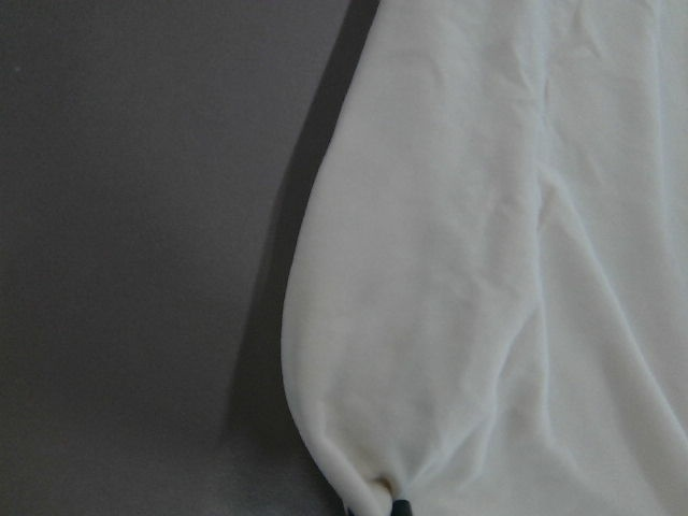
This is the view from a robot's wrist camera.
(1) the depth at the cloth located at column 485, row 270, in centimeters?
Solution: Somewhere near 16.3 centimeters.
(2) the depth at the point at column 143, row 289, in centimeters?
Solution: Somewhere near 13.8 centimeters.
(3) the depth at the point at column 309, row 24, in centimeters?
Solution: Somewhere near 15.4 centimeters.
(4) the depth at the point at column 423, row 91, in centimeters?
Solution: Somewhere near 16.2 centimeters.
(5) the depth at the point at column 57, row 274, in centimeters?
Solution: Somewhere near 13.1 centimeters.
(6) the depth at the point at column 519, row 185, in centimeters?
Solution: Somewhere near 17.4 centimeters.
